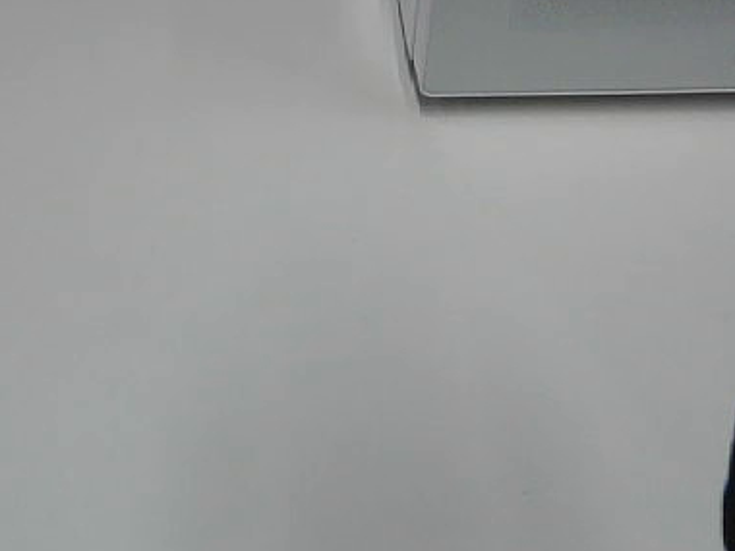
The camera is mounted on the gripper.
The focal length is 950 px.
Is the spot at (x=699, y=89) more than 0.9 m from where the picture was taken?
no
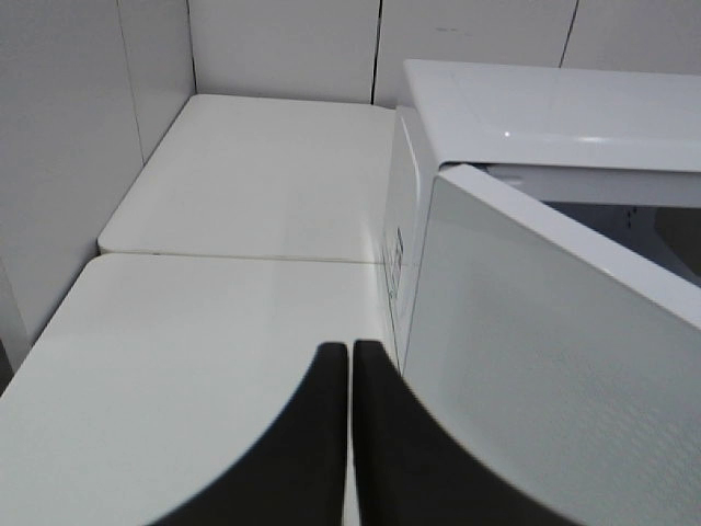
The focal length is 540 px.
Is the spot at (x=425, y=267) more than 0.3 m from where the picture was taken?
yes
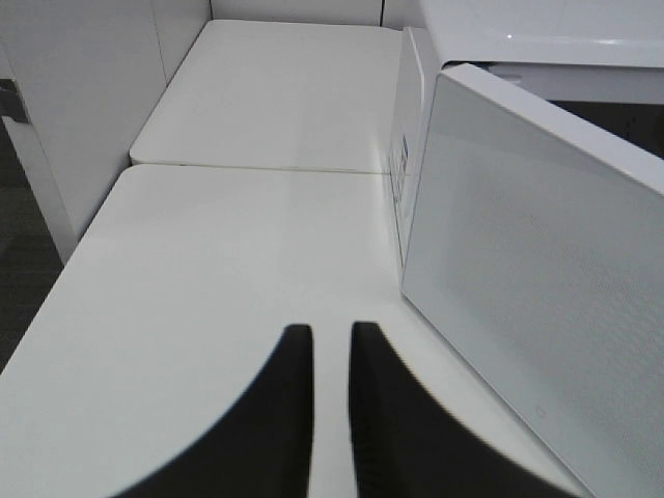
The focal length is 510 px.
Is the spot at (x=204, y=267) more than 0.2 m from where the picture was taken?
yes
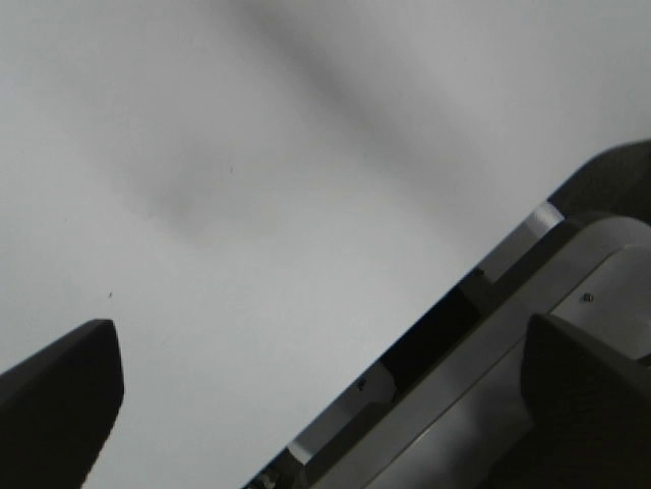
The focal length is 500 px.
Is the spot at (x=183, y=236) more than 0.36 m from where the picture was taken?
no
